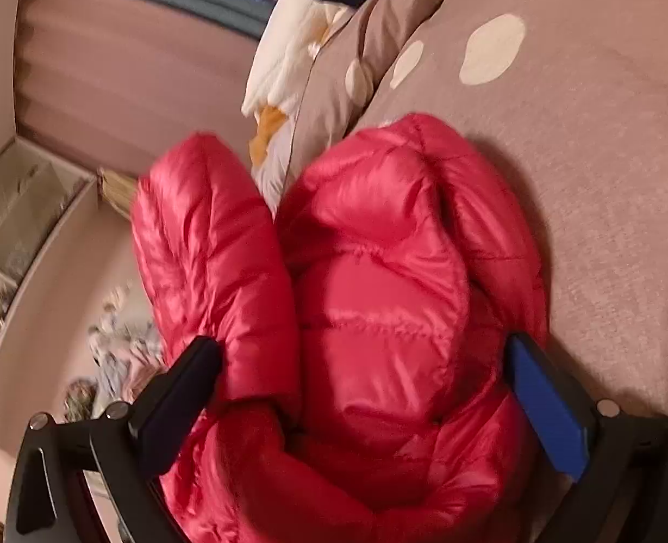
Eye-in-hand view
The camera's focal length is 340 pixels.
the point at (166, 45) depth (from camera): 108.6 cm
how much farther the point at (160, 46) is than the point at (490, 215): 97.8 cm
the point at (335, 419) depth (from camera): 10.4 cm
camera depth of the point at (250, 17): 99.3 cm
